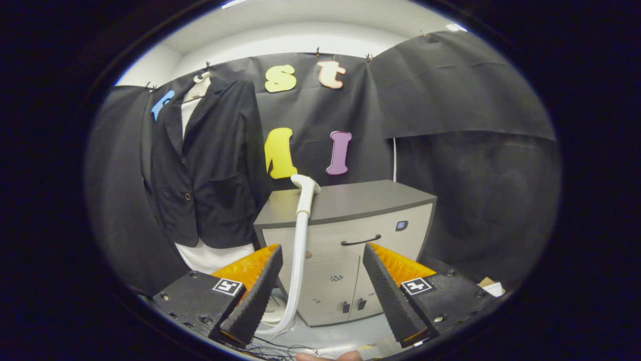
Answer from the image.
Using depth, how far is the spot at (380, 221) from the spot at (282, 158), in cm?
67.7
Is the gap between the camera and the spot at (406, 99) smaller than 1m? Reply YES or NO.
YES
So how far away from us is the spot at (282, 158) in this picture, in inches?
34.7
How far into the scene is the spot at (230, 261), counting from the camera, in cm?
39.4
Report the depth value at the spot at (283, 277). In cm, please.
37.7
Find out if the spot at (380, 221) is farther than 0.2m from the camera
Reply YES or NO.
YES
